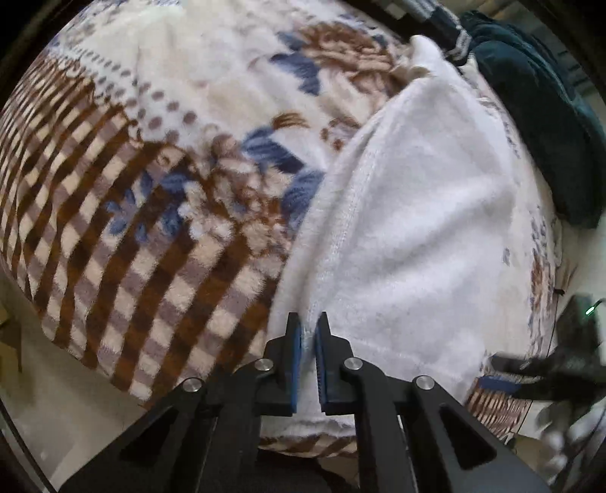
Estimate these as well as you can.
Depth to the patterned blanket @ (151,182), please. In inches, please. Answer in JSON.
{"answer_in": 4.7}
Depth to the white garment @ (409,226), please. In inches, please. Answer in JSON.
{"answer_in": 6.9}
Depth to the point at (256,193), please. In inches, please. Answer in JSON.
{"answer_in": 5.6}
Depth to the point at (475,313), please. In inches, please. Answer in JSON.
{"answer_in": 8.0}
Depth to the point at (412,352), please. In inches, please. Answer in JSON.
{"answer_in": 6.4}
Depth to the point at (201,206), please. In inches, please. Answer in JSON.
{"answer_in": 5.1}
